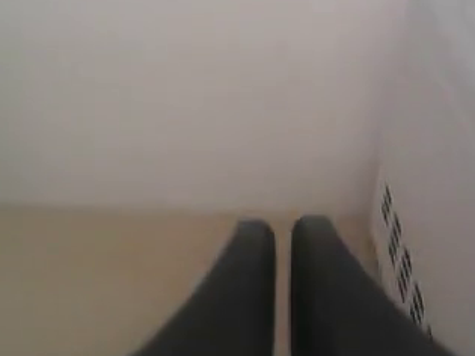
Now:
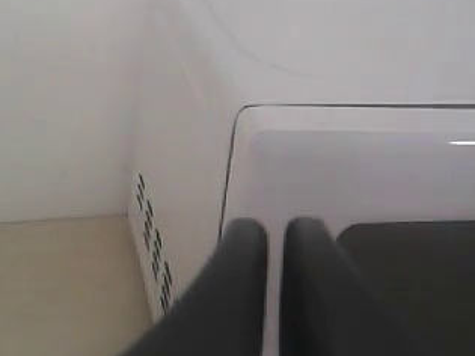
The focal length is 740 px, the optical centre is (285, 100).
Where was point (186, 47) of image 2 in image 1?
[461, 79]
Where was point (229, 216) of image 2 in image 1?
out of view
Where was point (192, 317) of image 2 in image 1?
on the gripper
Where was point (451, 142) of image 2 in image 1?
out of view
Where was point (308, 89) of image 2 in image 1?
out of view
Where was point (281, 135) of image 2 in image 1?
out of view
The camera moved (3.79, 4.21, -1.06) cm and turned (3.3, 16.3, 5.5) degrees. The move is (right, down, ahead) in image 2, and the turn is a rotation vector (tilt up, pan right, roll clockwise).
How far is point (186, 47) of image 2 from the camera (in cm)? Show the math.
Match in image 1: (461, 79)
Lens distortion: small
Corrected for the turn = (461, 79) rotated by (-3.3, -16.3, -5.5) degrees = (247, 116)
Disparity in y = 116 - 47 = 69 px
Pixels from centre = 116 - 100 = 16 px
Depth = (focal length × move down - pixels from centre × move ahead) / disparity = (740 × 4.21 - 16 × (-1.06)) / 69 = (3115.4 - (-16.96)) / 69 = 3132.36 / 69 = 45.4 cm
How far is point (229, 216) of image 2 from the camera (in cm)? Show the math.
Match in image 1: out of view, so can't triangulate
Estimated depth ≈ 37.0 cm
